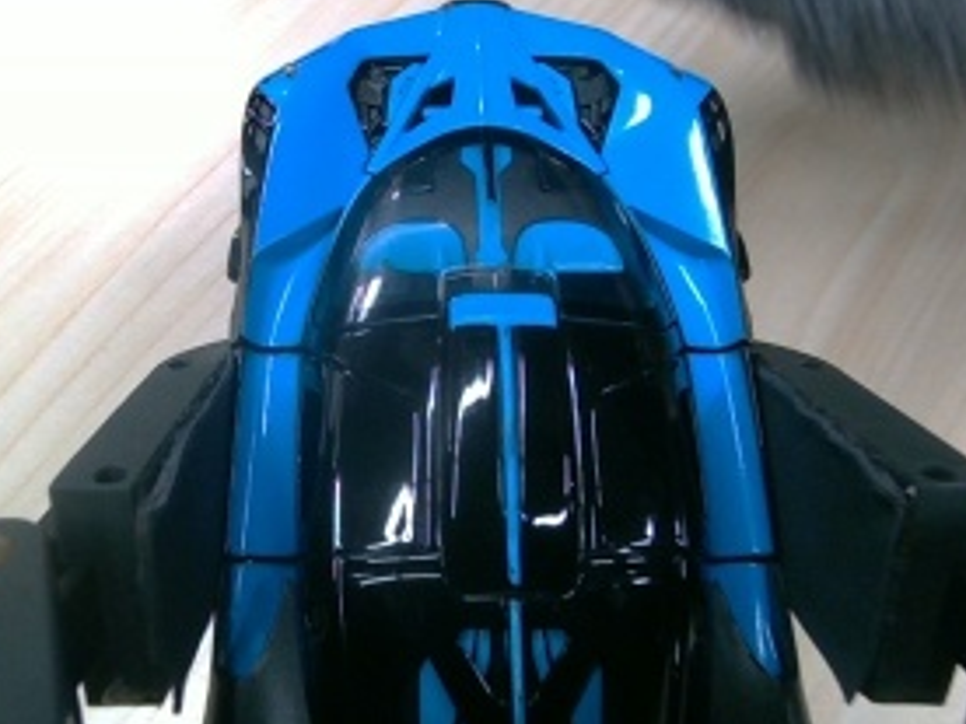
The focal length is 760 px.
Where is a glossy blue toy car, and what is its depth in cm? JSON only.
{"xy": [498, 599], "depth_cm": 6.8}
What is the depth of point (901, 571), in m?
0.062
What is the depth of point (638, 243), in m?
0.086
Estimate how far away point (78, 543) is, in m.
0.062
